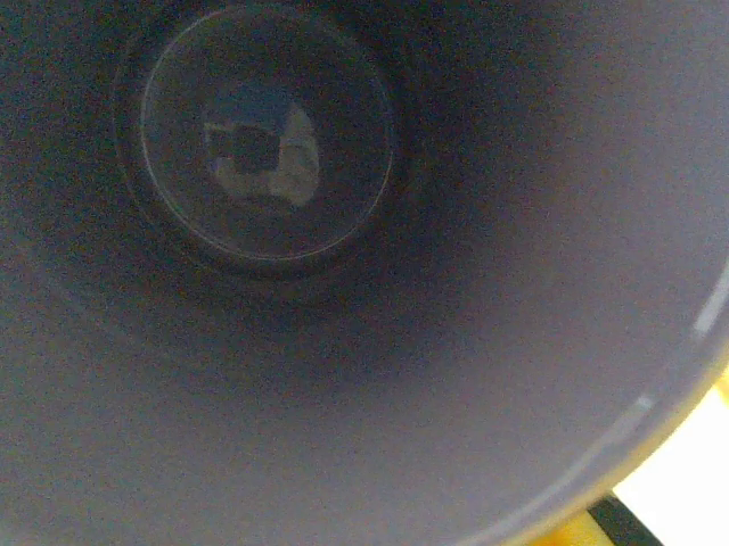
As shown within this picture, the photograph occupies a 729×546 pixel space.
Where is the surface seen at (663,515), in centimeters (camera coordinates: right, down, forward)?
(20.8, 16.8, 30.6)

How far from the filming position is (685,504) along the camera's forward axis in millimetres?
295

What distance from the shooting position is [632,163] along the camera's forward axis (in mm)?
58

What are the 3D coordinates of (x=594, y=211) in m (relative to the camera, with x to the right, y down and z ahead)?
(0.033, -0.009, 0.063)

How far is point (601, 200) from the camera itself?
0.06 metres

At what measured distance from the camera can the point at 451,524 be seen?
0.158ft

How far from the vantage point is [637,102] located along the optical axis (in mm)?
58

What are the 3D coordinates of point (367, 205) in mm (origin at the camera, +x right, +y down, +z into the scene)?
(2, -22, 144)

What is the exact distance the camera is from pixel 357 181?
0.14 meters

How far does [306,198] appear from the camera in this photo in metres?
0.14

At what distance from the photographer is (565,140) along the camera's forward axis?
70 millimetres

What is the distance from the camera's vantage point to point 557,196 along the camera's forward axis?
70 millimetres

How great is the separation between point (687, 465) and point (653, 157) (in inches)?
13.44
